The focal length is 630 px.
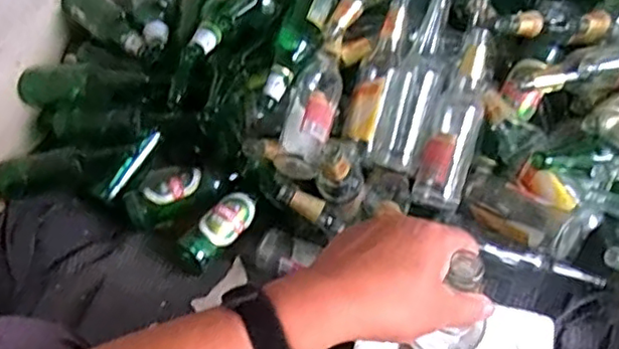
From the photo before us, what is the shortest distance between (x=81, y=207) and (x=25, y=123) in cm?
18.8

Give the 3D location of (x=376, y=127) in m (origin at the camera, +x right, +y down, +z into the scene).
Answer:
(0.101, -0.071, 0.944)

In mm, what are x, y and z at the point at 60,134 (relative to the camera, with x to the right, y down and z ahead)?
(-414, -67, 1043)

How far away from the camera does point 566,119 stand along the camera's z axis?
1.005 meters

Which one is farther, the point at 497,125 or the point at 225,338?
the point at 497,125

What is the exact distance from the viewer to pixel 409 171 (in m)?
0.911

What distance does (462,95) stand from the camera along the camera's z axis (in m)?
0.910

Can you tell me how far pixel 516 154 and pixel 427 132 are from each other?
0.140 metres

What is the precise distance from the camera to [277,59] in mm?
949

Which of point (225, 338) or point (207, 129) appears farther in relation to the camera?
point (207, 129)

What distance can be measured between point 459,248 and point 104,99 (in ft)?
2.484

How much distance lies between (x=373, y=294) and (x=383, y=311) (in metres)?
0.013

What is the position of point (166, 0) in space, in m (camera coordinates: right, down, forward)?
(-0.234, -0.286, 1.027)

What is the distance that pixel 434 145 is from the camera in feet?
2.964

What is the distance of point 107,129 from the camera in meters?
1.110

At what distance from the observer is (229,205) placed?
98.8cm

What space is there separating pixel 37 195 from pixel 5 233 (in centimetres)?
7.9

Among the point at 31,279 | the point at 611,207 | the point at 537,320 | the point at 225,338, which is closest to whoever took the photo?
the point at 225,338

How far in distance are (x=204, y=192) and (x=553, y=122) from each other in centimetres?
57.8

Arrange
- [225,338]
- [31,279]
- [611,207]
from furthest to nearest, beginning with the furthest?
[31,279] → [611,207] → [225,338]

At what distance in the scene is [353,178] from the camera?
0.916 m

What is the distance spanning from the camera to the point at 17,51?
1.032 meters

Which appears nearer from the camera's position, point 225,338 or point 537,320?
point 225,338
